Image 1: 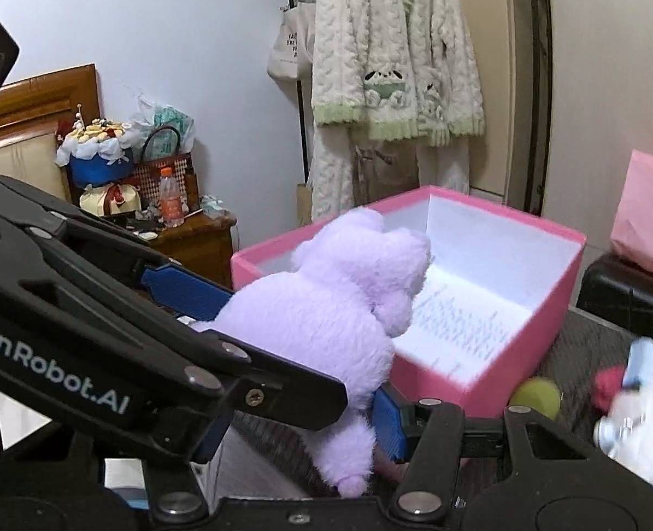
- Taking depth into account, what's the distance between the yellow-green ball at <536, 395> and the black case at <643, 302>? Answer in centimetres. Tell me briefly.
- approx 71.9cm
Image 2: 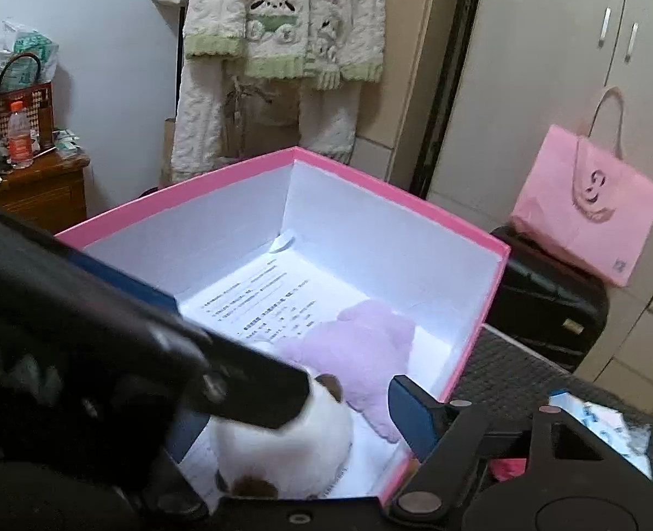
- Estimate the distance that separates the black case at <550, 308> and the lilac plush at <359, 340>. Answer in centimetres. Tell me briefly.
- The distance is about 68.9cm.
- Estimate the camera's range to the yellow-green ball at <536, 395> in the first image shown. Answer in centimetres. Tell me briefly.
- Around 26.3cm.
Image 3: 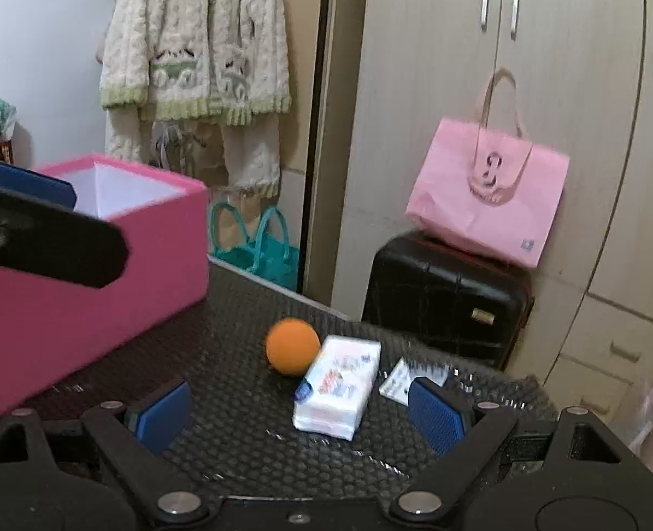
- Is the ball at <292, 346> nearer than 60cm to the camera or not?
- yep
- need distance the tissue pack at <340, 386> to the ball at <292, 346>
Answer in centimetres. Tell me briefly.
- roughly 4.8cm
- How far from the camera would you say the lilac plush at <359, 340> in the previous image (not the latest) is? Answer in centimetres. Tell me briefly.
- 28.0cm or so.
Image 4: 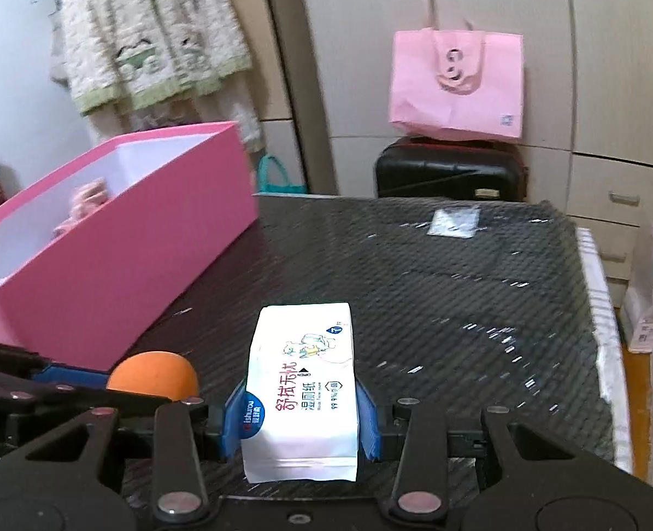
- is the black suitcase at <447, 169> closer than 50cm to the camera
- nope
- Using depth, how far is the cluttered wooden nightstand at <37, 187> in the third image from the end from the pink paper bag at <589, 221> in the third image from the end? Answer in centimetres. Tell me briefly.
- Looks like 128.9cm.
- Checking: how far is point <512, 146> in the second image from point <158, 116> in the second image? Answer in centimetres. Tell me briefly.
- Best guess: 121.2cm.
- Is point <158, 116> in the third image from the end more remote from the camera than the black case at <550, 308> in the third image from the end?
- yep
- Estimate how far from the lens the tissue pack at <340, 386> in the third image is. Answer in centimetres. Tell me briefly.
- The tissue pack at <340, 386> in the third image sits about 26.0cm away.
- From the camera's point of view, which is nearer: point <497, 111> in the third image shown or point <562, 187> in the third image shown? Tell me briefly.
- That would be point <562, 187> in the third image shown.
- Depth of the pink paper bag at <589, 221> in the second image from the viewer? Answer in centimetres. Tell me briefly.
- 75.9cm from the camera.
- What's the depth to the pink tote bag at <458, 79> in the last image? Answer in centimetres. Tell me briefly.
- Depth: 83.4cm.
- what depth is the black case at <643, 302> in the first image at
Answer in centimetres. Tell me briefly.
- Approximately 71.2cm.
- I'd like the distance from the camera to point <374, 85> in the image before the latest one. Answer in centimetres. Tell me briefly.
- About 97.9cm from the camera.
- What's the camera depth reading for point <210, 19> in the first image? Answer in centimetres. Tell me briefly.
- Its depth is about 126.1cm.
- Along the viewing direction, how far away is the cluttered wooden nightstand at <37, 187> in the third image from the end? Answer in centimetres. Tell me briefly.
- It's 81.0cm away.
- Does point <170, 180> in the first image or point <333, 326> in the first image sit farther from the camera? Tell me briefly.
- Point <170, 180> in the first image sits farther back.
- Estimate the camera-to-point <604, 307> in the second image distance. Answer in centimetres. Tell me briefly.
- 76.0cm.
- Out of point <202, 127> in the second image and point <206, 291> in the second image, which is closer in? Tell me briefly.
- Point <206, 291> in the second image sits closer.
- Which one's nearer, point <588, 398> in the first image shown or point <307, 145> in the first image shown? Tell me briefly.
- Point <588, 398> in the first image shown, I think.
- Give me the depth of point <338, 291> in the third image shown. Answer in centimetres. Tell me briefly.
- The depth is 125.6cm.
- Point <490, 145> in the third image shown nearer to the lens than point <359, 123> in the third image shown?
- yep
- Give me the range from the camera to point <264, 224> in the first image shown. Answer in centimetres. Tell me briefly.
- It's roughly 170.2cm from the lens.
